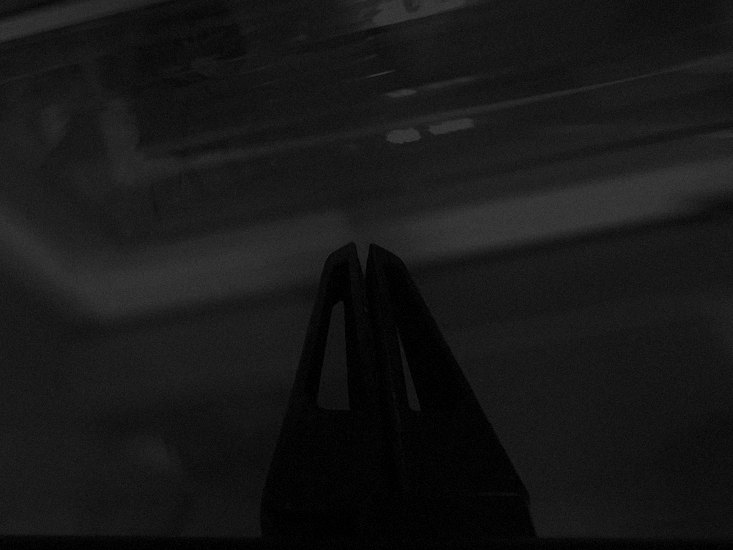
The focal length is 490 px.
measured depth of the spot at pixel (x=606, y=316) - 12.7 in
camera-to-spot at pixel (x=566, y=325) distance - 12.7 in
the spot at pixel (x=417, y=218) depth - 12.5 in
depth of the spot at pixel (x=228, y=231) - 12.6 in
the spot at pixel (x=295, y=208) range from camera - 12.7 in
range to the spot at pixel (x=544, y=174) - 12.7 in
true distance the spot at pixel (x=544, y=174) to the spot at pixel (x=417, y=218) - 3.4 in
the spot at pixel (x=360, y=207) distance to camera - 12.7 in
